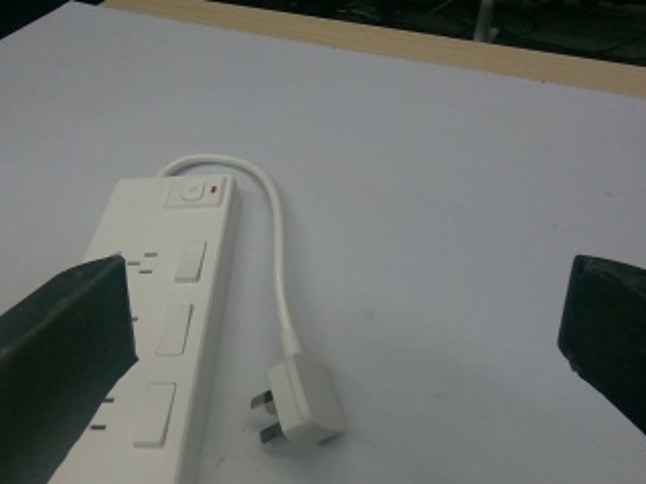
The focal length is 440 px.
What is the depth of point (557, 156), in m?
0.325
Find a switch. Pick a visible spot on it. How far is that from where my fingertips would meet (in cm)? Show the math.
Where the fingertips would meet: at (337, 268), depth: about 11.2 cm
Switch: at (152, 420), depth: about 20.1 cm
Forward = object depth - fingertip depth = 20.1 - 11.2 = 8.9 cm
Right of the fingertips: about -7.7 cm
Down from the fingertips: about 7.5 cm
Total distance = sqrt(forward^2 + right^2 + down^2) = sqrt(8.9^2 + (-7.7)^2 + 7.5^2) = 14.0 cm
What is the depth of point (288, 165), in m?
0.344
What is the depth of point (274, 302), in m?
0.266
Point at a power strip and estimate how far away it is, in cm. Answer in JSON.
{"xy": [169, 225], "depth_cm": 27.9}
